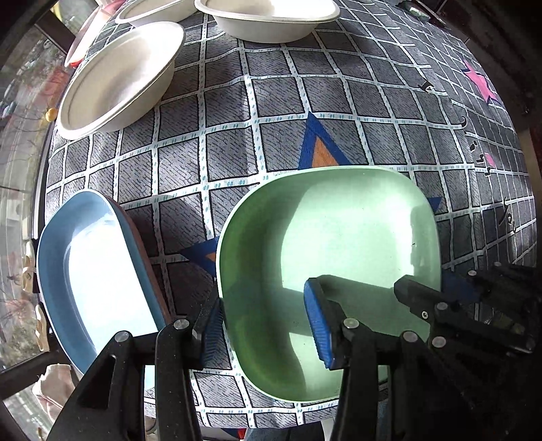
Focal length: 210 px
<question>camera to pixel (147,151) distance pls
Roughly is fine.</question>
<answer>17 centimetres</answer>
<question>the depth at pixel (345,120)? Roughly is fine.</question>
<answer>17 centimetres</answer>
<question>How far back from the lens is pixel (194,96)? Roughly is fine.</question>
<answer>17 centimetres</answer>
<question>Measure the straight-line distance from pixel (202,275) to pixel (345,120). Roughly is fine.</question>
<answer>19 centimetres</answer>
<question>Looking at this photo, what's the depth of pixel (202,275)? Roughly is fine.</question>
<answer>17 centimetres</answer>
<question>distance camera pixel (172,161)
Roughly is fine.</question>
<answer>17 centimetres</answer>
